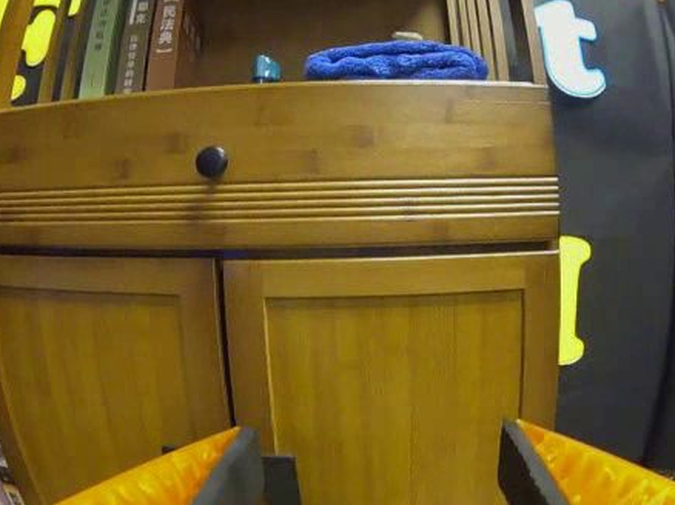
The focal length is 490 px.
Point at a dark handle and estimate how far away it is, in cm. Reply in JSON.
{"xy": [279, 464], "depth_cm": 34.3}
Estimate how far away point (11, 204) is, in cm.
35.3
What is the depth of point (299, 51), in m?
0.802
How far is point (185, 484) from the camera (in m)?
0.105
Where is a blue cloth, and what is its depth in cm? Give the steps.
Pixel: (402, 56)
Edge pixels: (307, 60), (481, 60)
Size in the image = 481 − 307 = 174 px
Real size ≈ 18.0 cm
Distance from the camera = focal length × real size / size in the image = 490 × 18.0 / 174 = 50.7 cm
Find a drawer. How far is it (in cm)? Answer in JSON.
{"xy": [375, 163], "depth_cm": 39.1}
